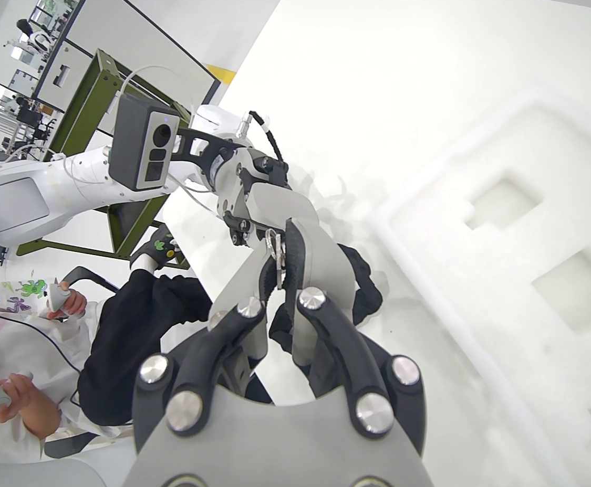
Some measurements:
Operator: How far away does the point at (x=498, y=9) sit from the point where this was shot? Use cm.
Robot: 26.5 centimetres
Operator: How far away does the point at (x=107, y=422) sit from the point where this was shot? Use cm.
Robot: 46.4 centimetres
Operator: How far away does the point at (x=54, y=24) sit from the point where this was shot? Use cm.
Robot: 336.2 centimetres
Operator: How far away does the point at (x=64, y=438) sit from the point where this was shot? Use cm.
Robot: 64.2 centimetres
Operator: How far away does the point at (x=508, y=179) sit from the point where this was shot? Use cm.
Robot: 22.1 centimetres
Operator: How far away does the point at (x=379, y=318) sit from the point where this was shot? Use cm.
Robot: 29.6 centimetres
